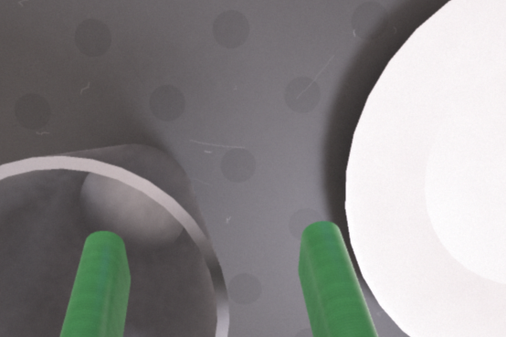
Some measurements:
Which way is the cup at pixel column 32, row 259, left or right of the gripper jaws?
left
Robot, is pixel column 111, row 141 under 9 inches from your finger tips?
yes
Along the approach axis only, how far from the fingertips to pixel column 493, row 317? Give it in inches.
2 inches
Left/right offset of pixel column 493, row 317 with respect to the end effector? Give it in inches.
right by 5 inches
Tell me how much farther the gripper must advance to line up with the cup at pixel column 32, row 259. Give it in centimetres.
4 centimetres
